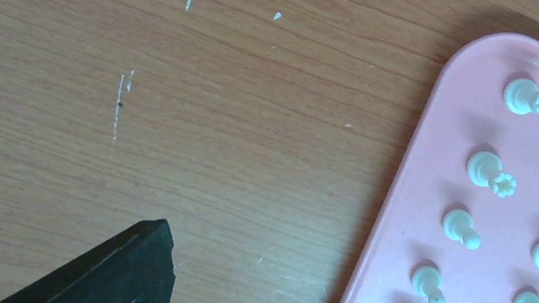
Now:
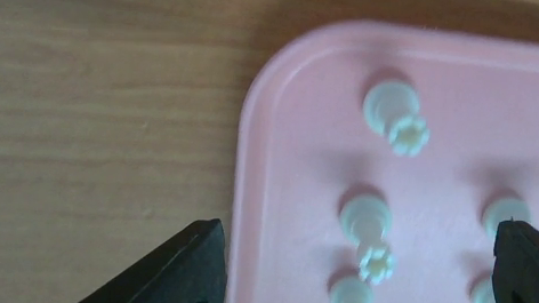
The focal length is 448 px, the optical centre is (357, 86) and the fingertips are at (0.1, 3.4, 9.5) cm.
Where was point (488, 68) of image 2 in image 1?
out of view
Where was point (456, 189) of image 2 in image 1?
out of view
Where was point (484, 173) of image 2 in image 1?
out of view
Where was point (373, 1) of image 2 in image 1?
[525, 30]
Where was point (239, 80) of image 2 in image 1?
[435, 55]
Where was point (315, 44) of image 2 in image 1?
[490, 43]
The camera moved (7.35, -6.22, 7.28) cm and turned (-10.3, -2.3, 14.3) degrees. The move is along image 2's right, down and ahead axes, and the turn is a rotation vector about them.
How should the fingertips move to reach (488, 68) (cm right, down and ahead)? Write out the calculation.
Match in image 1: out of view, so can't triangulate
Depth by eye: about 14.5 cm
Right of the camera = (x - centre x) * depth / focal length = (488 - 357) * 14.5 / 448 = 4.2 cm
Down from the camera = (y - centre y) * depth / focal length = (68 - 86) * 14.5 / 448 = -0.6 cm
Offset = (right, down, depth) - fingertips = (4.2, -0.6, 14.5) - (0.1, 3.4, 9.5) = (4.1, -4.0, 5.0) cm
If I closed now, would that point be between the fingertips? no
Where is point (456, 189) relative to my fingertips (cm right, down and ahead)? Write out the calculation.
Match in image 1: out of view, so can't triangulate
Depth by eye: about 15.7 cm
Right of the camera = (x - centre x) * depth / focal length = (456 - 357) * 15.7 / 448 = 3.5 cm
Down from the camera = (y - centre y) * depth / focal length = (189 - 86) * 15.7 / 448 = 3.6 cm
Offset = (right, down, depth) - fingertips = (3.5, 3.6, 15.7) - (0.1, 3.4, 9.5) = (3.4, 0.2, 6.2) cm
If I closed now, would that point be between the fingertips? no
